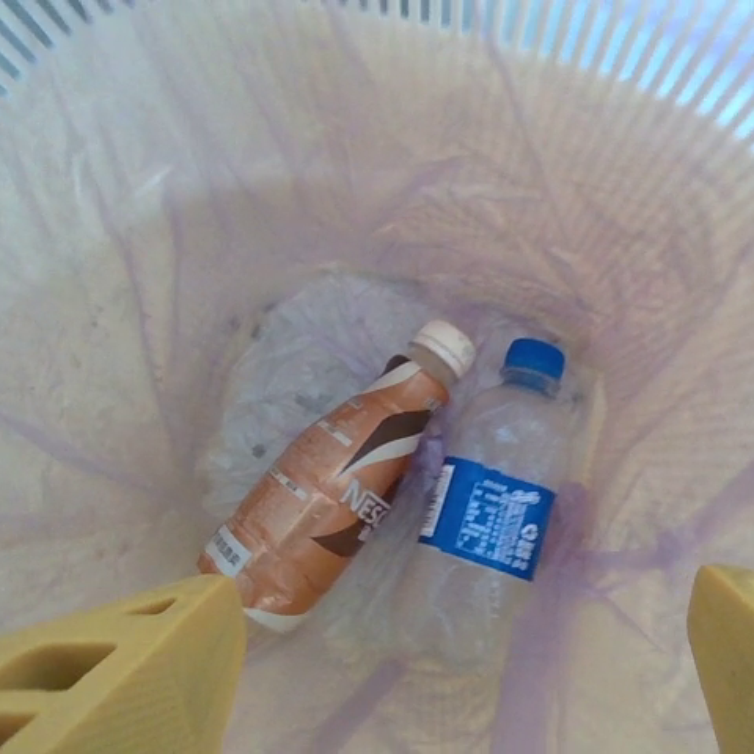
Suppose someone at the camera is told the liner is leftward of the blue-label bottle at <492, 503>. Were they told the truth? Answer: No.
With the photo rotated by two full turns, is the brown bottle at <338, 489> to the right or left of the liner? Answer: Left.
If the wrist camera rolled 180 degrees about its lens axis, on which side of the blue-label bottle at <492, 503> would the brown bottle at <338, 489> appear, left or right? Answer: Right.
